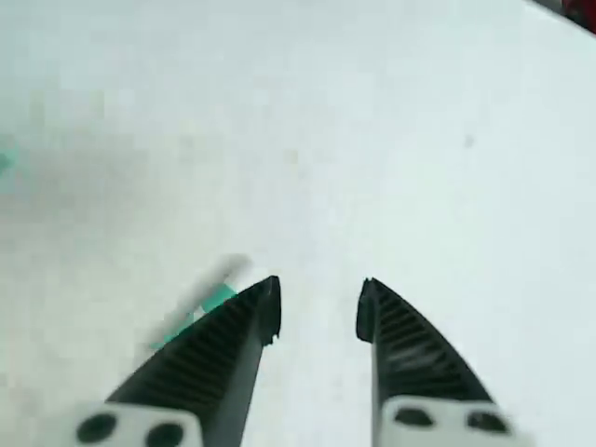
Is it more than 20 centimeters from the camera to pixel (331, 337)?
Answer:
yes
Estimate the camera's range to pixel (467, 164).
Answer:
about 33.0 centimeters
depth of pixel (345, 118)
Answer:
about 30.6 centimeters
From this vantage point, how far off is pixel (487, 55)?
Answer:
about 35.7 centimeters
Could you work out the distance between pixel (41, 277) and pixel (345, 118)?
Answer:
about 21.7 centimeters
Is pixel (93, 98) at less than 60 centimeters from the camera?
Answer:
yes
